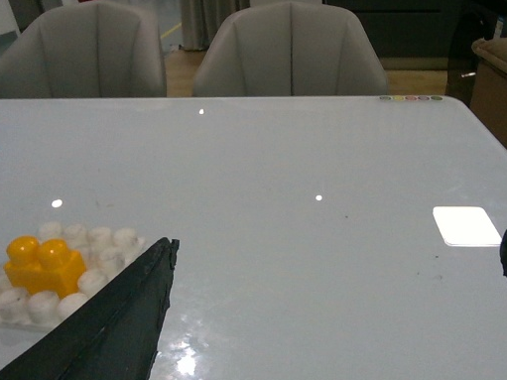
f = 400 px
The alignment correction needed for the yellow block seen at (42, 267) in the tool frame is 24.7 centimetres left and 21.4 centimetres down.
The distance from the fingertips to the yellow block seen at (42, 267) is 38.0 centimetres.
